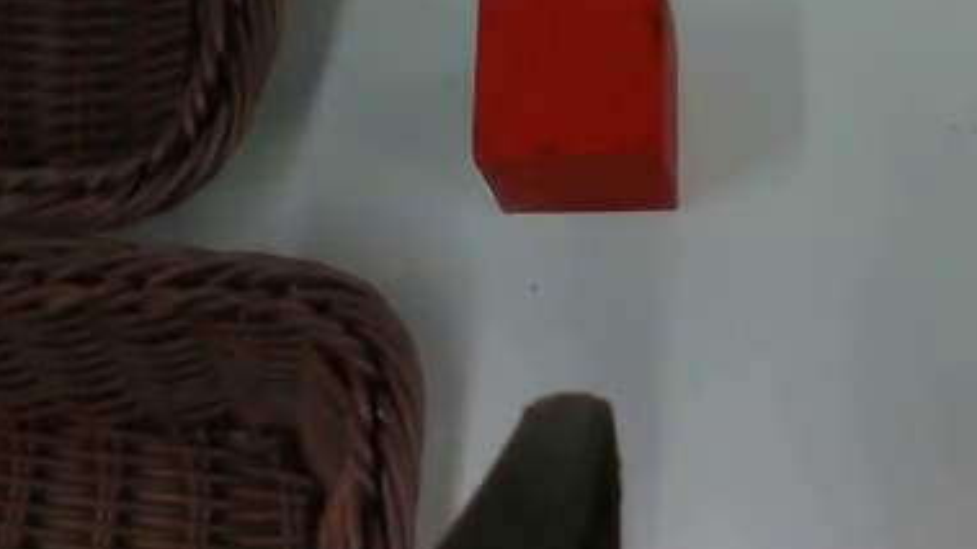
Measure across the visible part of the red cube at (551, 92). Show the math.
Real span ≈ 5.0 cm
Edge pixels: (475, 92), (676, 92)
Apparent span = 676 − 475 = 201 px
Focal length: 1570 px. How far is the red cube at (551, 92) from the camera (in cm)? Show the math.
Distance from the camera = focal length × real span ÷ apparent span = 1570 × 5.0 ÷ 201 = 39.1 cm
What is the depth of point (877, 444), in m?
0.40
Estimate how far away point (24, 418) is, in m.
0.40
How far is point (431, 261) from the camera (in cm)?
42.6
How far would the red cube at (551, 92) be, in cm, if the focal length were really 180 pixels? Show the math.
Distance from the camera = focal length × real span ÷ apparent span = 180 × 5.0 ÷ 201 = 4.5 cm
